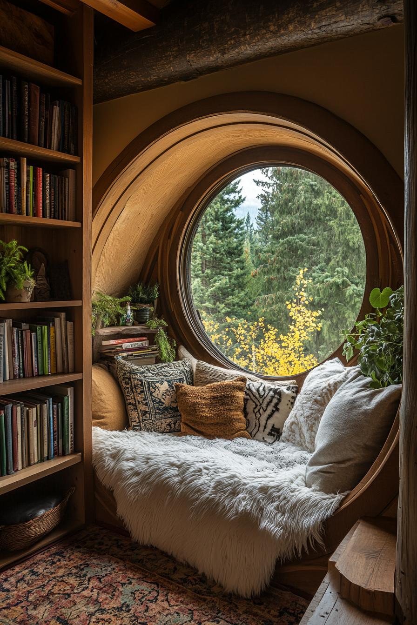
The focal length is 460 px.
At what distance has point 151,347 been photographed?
3.22 meters

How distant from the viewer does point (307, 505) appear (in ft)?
6.00

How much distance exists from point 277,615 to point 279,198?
2.37m

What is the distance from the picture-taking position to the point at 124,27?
2537 mm

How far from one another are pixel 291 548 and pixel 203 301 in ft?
6.51

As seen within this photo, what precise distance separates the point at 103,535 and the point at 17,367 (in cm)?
99

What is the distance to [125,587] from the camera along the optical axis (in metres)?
1.96

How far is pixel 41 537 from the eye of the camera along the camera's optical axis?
2.28m

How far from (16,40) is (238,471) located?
2.32m

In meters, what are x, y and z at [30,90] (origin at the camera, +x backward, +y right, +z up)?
(-2.21, -0.86, 1.07)

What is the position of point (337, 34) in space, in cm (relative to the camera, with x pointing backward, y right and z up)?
(-200, 56, 122)

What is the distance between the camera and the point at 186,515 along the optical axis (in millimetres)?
2045

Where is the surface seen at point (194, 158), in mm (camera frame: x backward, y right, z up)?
(-3039, -94, 1024)

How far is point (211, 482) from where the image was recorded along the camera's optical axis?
2.08m

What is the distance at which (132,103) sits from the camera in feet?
9.30

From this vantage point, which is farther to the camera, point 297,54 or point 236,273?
point 236,273

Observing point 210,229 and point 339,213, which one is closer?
point 339,213

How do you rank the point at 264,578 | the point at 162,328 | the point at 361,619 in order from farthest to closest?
the point at 162,328, the point at 264,578, the point at 361,619

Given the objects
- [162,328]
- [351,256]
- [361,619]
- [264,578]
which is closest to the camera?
[361,619]

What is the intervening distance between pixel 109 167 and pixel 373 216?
1633 mm

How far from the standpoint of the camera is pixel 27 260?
2.46m

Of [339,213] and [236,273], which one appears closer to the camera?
[339,213]

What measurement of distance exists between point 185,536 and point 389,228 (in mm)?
1831
